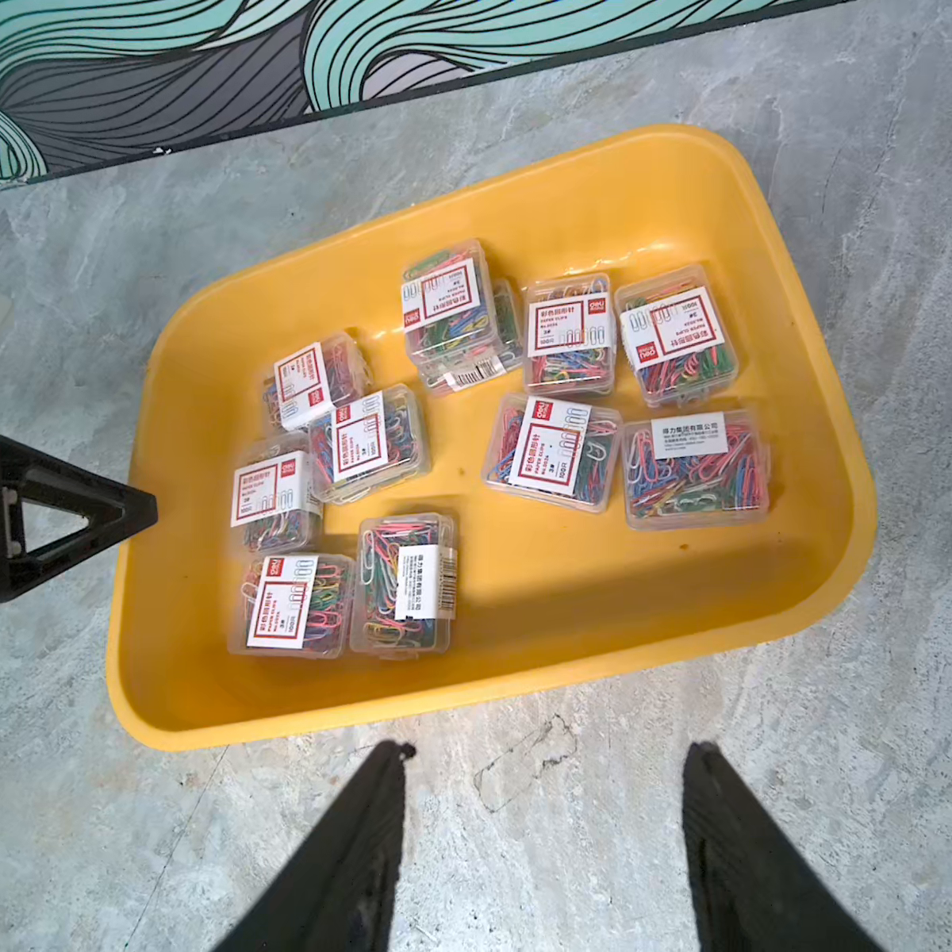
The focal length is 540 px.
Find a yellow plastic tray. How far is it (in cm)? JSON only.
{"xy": [588, 600], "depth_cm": 28.3}
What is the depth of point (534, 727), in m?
0.27
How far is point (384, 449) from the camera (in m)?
0.32
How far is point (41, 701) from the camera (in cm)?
34.6
